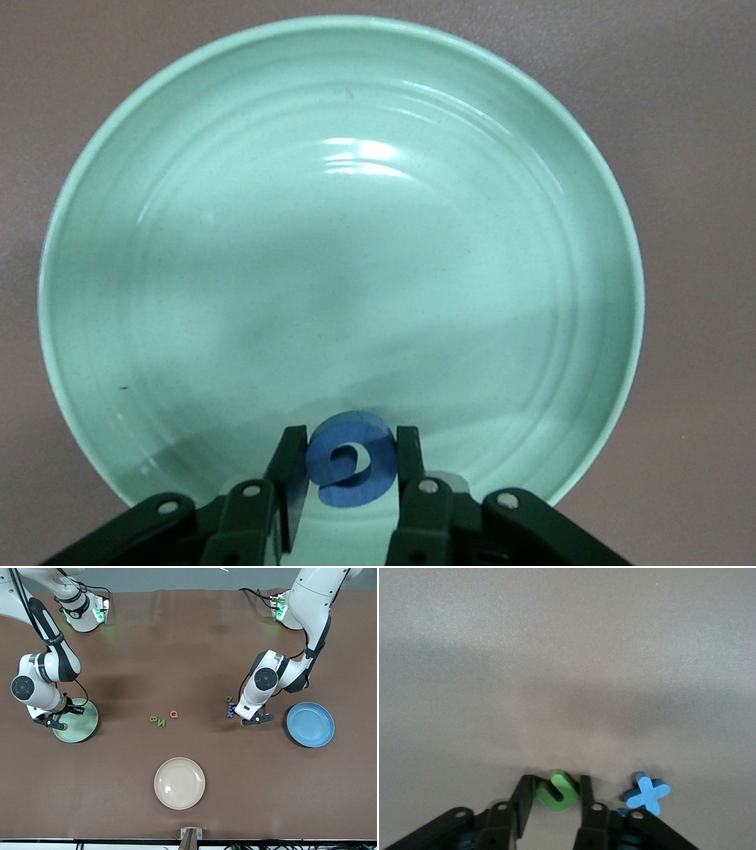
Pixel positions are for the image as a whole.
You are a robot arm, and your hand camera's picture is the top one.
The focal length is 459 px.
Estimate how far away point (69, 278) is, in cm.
14.6
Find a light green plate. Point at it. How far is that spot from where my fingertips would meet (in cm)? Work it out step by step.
Where the fingertips would meet: at (350, 451), depth ≈ 16.4 cm
Light green plate: at (344, 213), depth ≈ 16.1 cm
Forward = object depth − fingertip depth = 16.1 − 16.4 = -0.3 cm
Right of the fingertips ≈ -0.2 cm
Down from the fingertips ≈ -8.5 cm
Straight-line distance = √(forward² + right² + down²) = √((-0.3)² + (-0.2)² + (-8.5)²) = 8.5 cm
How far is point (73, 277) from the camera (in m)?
0.147
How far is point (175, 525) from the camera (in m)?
0.103
